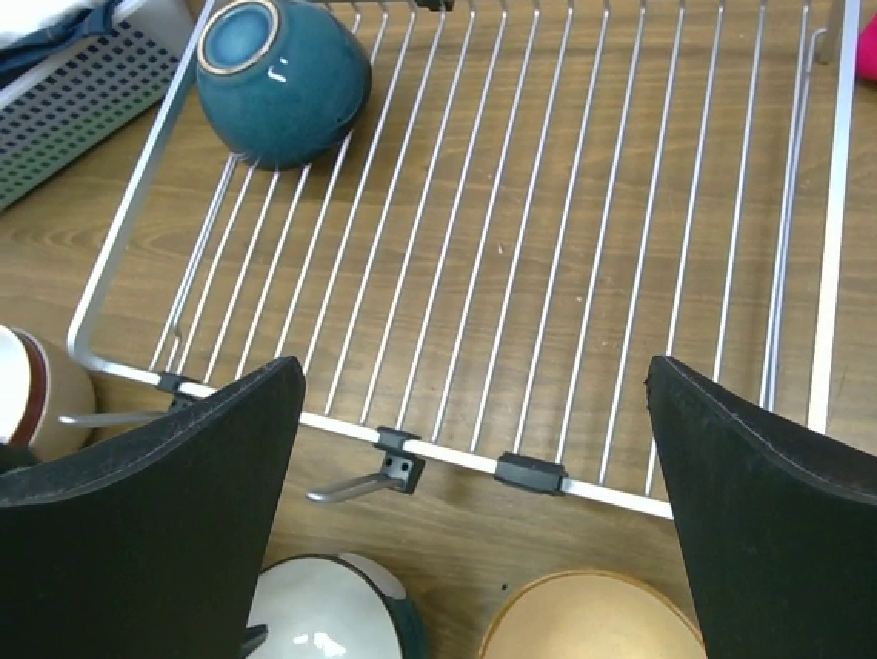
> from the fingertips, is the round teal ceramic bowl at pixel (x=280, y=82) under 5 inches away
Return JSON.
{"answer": false}
